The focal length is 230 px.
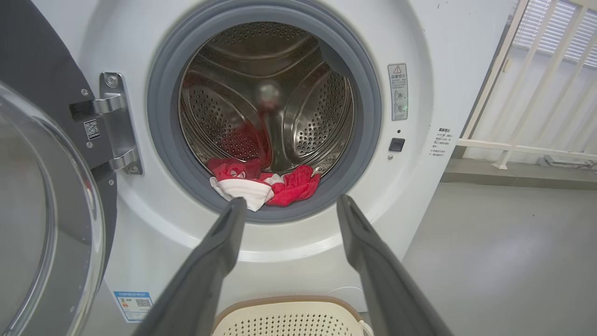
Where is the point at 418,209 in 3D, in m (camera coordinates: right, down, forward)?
(0.211, 0.084, 0.394)

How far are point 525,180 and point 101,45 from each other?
1650mm

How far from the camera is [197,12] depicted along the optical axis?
249 millimetres

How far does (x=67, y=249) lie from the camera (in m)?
0.191

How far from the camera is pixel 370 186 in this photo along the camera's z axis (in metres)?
0.381

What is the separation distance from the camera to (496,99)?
1.049 m

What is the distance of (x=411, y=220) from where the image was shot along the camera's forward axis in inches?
15.90

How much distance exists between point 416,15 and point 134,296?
0.639 metres

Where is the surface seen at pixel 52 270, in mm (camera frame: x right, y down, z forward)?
(-226, 101, 197)

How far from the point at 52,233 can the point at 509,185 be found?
1.622 m

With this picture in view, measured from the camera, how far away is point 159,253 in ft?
1.222

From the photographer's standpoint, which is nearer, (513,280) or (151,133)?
(151,133)

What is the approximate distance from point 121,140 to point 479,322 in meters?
0.864

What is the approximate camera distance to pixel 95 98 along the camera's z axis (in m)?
0.238

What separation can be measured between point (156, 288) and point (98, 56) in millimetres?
393

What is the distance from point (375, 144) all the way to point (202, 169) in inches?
11.09

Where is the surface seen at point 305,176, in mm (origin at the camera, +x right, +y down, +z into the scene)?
(16, 28, 433)

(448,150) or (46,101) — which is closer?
(46,101)

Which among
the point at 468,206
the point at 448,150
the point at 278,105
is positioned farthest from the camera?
the point at 468,206

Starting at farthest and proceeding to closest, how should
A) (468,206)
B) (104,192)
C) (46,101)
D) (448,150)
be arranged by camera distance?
(468,206)
(448,150)
(104,192)
(46,101)

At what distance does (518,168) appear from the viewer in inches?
46.73

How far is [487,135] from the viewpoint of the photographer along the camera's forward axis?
3.744 ft

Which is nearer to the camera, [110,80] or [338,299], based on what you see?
[110,80]
